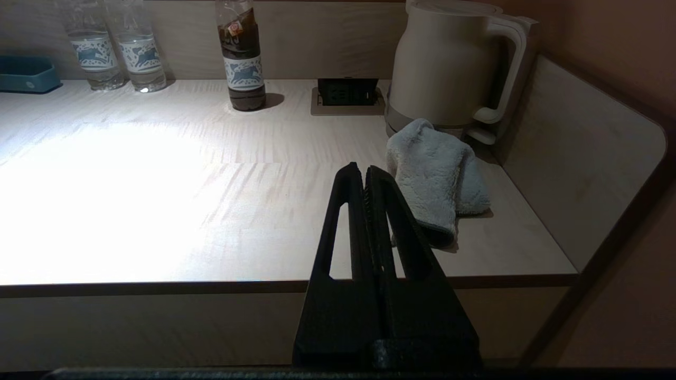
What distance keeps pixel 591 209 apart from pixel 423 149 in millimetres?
171

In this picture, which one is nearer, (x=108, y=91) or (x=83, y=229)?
(x=83, y=229)

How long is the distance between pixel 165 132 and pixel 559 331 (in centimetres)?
60.8

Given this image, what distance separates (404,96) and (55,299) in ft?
1.50

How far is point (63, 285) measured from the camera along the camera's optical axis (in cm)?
31.4

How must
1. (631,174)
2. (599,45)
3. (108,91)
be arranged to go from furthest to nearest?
(108,91)
(599,45)
(631,174)

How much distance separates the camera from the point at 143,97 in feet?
2.16

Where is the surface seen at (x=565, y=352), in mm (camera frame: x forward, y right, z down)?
(381, 256, 181)

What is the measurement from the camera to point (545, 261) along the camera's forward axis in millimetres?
343

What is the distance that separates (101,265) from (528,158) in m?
0.48

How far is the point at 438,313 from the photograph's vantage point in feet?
0.25

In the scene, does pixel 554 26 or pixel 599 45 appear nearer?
pixel 599 45

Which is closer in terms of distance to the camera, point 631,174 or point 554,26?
point 631,174

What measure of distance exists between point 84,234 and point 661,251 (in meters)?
0.54

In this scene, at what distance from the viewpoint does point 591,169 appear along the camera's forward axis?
1.036 ft

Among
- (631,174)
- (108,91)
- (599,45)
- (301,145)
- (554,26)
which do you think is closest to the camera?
(631,174)

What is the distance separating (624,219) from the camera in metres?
0.29

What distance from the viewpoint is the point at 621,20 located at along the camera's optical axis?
0.993 ft

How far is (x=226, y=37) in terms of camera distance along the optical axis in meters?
0.54

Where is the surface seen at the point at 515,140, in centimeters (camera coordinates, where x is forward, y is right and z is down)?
(43.5, 22.6, -6.5)

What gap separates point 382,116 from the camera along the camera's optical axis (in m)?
0.60

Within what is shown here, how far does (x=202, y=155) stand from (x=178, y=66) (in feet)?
1.10

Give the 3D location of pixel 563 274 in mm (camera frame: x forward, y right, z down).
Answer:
(332, 220, 81)
